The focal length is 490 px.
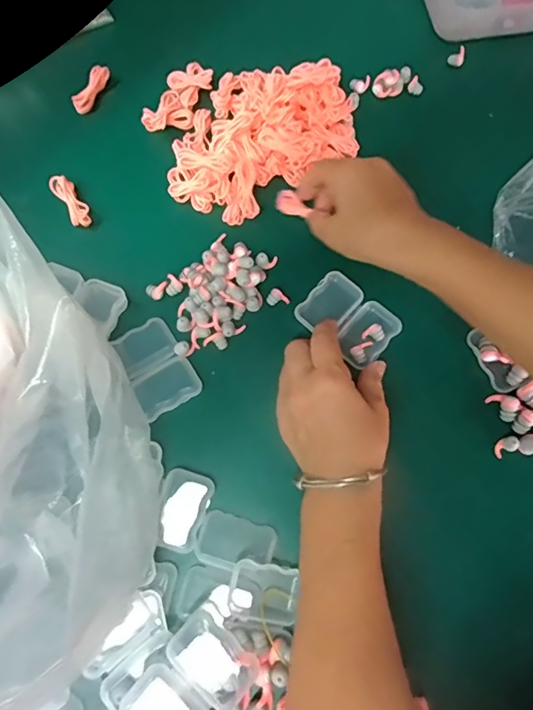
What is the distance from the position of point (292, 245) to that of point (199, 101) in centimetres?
17.1

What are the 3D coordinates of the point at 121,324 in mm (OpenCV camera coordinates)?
(-119, -25, 404)

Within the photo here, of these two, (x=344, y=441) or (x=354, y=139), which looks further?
(x=354, y=139)

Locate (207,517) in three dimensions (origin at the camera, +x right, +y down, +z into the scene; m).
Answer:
(-0.044, 0.119, 0.363)

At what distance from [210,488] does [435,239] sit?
0.781 feet

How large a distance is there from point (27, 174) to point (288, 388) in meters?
0.315

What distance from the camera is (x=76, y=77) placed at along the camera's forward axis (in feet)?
1.595

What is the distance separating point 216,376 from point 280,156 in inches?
8.00

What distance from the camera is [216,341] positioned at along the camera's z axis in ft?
1.309

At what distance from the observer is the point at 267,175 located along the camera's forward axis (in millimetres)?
439

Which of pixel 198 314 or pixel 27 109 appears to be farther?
pixel 27 109

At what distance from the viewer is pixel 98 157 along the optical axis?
45.8 cm

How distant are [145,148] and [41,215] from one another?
0.113 meters

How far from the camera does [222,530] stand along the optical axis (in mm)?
365

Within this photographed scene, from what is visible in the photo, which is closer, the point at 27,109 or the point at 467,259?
the point at 467,259

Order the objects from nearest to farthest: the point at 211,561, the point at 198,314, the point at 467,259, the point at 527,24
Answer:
1. the point at 467,259
2. the point at 211,561
3. the point at 198,314
4. the point at 527,24

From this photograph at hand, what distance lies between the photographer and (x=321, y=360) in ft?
1.145

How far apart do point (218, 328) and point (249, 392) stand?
0.189 ft

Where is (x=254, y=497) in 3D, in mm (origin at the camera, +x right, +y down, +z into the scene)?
(-9, 108, 374)

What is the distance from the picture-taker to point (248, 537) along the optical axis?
367 mm

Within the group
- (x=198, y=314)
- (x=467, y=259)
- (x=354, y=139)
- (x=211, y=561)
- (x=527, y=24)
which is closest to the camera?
(x=467, y=259)

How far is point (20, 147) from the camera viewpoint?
1.521 ft

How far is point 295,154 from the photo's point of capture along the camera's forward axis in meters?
0.431
